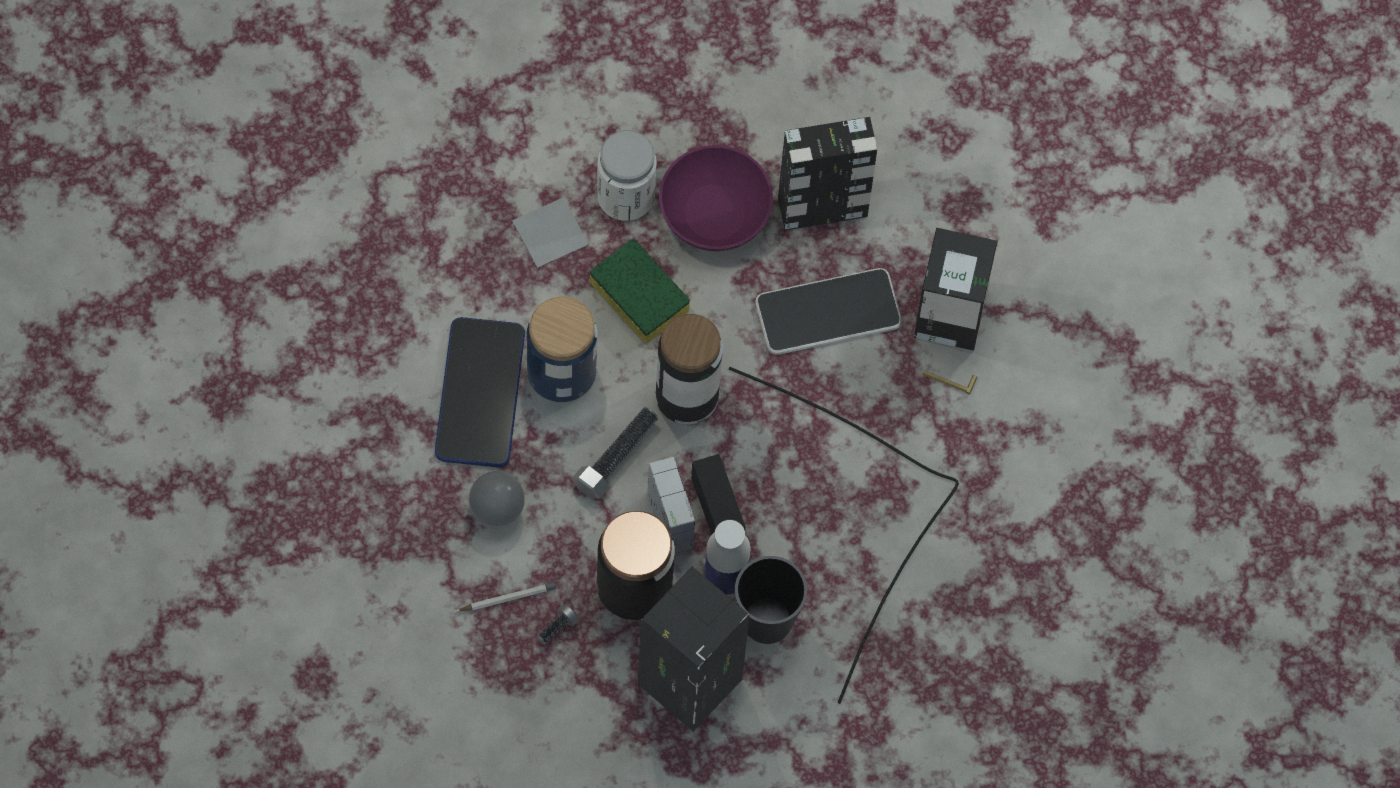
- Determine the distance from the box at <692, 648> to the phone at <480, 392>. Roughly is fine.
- About 0.4 m.
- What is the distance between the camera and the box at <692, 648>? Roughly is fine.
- Estimated at 4.9 m.
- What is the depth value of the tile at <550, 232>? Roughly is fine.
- The tile at <550, 232> sits about 5.3 m away.
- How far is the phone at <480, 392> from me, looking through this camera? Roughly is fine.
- About 5.2 m.
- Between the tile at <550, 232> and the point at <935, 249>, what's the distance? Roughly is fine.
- roughly 0.4 m
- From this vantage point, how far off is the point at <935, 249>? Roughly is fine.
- 5.2 m.
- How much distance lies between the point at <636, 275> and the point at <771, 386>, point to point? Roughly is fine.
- About 0.2 m, straight-line.
